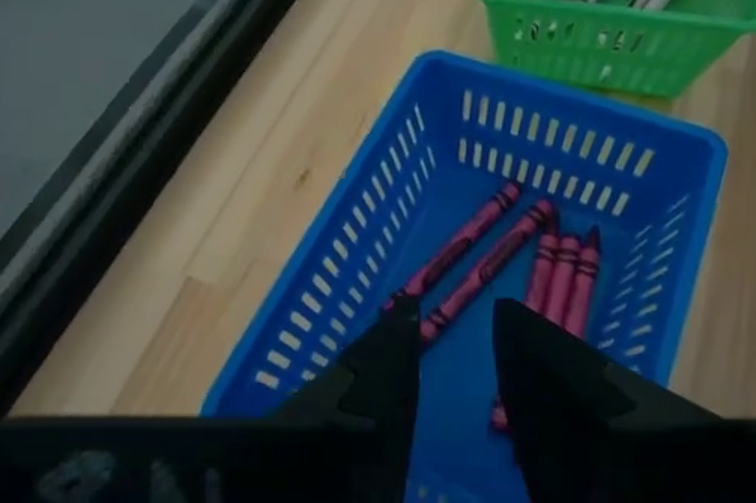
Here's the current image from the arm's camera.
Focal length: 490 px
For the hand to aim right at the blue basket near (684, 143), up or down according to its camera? Up
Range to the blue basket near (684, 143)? 16.2 cm
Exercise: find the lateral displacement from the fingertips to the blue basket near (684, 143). 7.8 cm to the right
